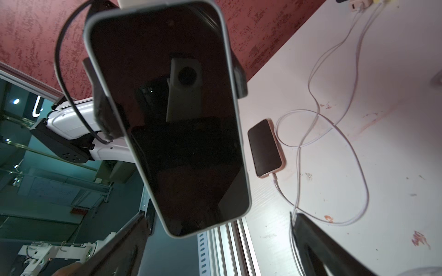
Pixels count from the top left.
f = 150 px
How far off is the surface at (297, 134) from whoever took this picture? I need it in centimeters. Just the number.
36.0
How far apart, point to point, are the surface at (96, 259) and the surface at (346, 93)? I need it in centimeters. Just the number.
42.6
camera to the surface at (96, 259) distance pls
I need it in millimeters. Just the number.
62
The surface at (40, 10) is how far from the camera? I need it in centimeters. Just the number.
43.9
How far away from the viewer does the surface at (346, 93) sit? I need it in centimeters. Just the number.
32.0
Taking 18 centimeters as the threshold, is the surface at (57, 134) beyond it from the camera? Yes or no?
Yes.
